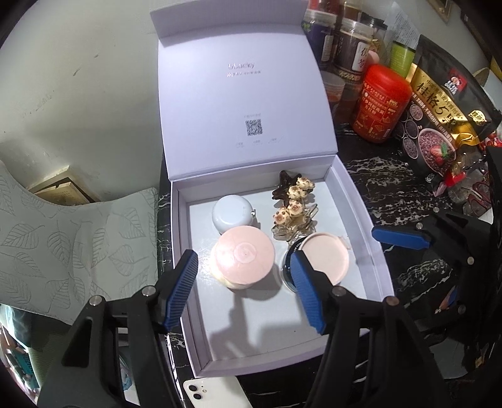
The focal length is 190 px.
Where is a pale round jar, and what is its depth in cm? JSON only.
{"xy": [230, 212], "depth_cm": 22.2}
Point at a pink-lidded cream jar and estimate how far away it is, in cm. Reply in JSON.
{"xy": [241, 257], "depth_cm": 15.2}
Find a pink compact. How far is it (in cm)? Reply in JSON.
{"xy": [324, 257], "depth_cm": 18.0}
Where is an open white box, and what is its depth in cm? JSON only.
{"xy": [376, 251], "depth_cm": 18.2}
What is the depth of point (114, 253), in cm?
50.6
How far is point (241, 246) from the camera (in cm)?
15.6
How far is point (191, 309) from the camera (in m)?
0.179
